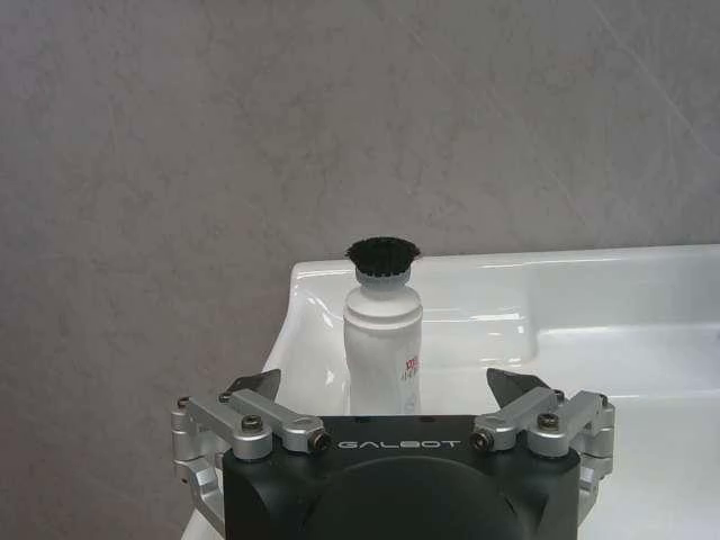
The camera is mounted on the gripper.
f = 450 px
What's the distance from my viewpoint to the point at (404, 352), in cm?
21.0
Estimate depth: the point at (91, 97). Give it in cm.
37.8
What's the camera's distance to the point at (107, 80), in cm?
37.2
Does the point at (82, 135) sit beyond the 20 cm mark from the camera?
yes
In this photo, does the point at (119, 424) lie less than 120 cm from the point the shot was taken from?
yes
